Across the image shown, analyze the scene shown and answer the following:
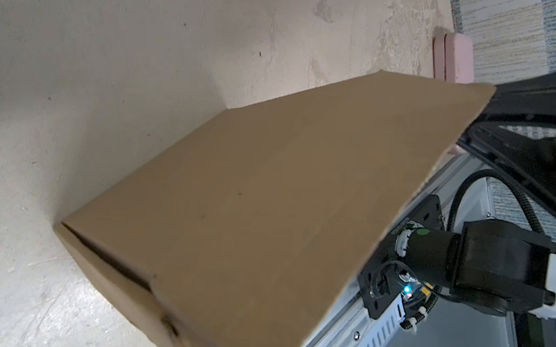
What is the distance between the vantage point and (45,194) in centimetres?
21.4

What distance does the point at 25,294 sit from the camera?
210 mm

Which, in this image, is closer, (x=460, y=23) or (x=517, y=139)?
(x=517, y=139)

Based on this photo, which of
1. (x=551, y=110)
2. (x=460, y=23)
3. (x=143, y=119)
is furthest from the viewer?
(x=460, y=23)

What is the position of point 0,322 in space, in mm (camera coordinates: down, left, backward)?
(81, 161, -202)

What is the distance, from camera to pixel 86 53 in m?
0.22

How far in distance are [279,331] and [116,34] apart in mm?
225

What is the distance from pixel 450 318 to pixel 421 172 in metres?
0.57

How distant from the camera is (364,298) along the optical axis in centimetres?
44.5

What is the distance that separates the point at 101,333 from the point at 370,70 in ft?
1.23

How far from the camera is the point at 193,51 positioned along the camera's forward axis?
0.28 metres

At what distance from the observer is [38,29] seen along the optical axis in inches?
8.06

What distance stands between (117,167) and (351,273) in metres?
0.20

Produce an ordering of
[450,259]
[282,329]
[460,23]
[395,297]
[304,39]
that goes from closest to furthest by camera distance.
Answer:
[282,329] → [304,39] → [450,259] → [395,297] → [460,23]

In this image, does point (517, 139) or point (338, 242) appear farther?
point (517, 139)

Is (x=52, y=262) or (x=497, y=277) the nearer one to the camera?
(x=52, y=262)

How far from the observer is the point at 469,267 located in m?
0.39

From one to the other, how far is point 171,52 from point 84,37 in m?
0.06

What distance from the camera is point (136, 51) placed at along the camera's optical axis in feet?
0.81

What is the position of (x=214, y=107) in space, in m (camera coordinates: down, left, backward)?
(-0.051, 0.054, -0.294)

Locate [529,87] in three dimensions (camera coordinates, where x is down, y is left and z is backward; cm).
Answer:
(-3.5, -10.6, -16.3)

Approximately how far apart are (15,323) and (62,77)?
14.1 centimetres

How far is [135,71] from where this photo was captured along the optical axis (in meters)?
0.25
